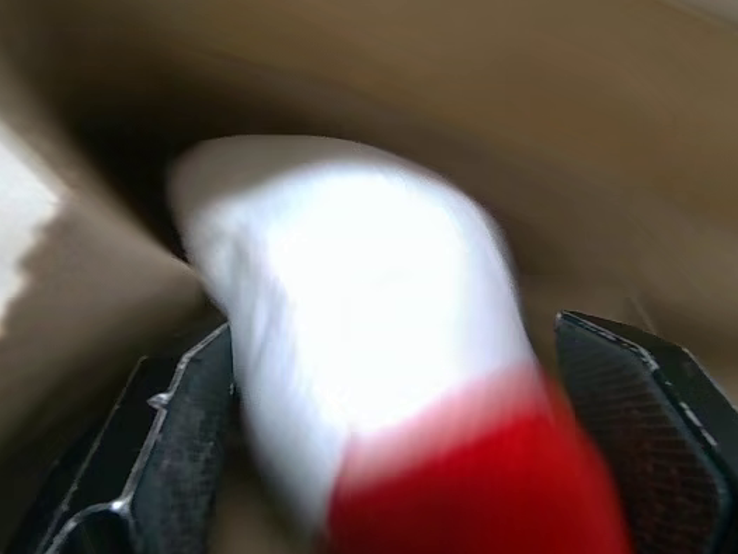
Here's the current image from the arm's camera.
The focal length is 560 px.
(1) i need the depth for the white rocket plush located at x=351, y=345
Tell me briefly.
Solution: Looking through the camera, the white rocket plush located at x=351, y=345 is about 80 mm away.
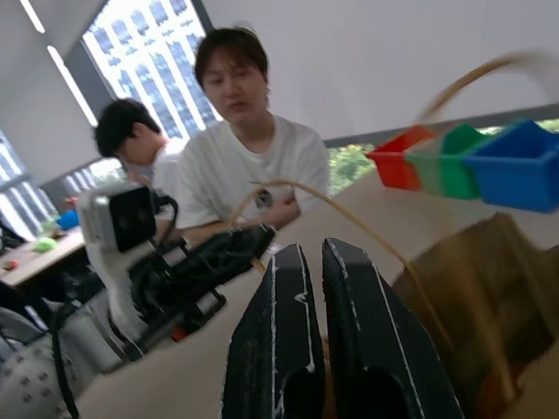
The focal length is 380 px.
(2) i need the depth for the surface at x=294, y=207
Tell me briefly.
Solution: Looking through the camera, the surface at x=294, y=207 is about 978 mm away.
